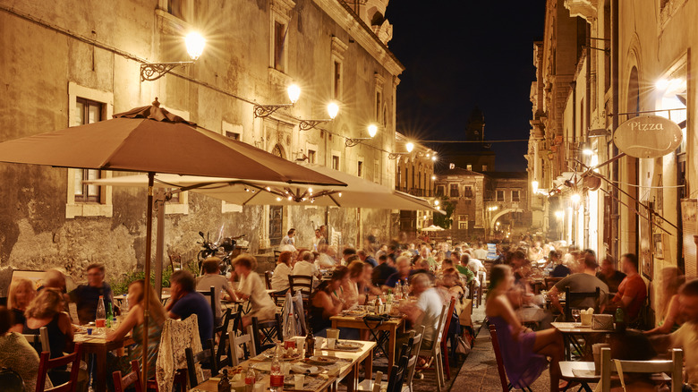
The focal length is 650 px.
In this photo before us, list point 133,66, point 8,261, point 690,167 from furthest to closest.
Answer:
point 133,66
point 8,261
point 690,167

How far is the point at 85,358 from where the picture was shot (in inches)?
277

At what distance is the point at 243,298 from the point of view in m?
9.50

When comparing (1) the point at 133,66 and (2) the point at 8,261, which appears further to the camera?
(1) the point at 133,66

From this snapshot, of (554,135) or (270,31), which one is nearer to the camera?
(270,31)

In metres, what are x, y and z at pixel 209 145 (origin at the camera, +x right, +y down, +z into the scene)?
(-0.89, -0.32, 4.16)

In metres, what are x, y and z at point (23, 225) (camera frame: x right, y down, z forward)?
(-5.03, 0.45, 10.04)

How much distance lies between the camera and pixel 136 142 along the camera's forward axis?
12.8 feet

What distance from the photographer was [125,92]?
12.3 m

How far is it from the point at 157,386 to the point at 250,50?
13.9 m

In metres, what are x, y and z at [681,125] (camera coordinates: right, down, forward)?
(5.25, -1.11, 10.25)

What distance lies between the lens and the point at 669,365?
14.7 feet

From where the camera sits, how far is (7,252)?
31.8 ft

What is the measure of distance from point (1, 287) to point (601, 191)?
1360 cm

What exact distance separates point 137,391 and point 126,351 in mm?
4458

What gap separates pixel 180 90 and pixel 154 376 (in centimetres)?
917

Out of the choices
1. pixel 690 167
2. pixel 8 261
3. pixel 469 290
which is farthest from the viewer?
pixel 469 290

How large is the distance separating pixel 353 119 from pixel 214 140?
80.1 feet

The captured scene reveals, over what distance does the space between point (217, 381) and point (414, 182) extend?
47.4 meters

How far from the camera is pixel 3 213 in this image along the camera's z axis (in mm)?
9648

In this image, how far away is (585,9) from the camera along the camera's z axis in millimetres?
18406

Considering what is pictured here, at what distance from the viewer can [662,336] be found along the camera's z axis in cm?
586

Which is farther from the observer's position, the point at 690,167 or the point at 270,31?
the point at 270,31
